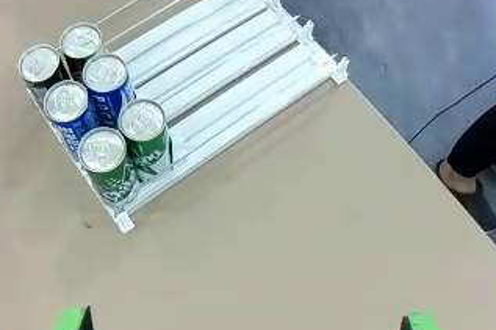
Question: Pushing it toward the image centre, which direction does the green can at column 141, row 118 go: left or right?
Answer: right

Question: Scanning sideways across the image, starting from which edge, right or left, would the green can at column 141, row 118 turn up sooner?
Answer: left

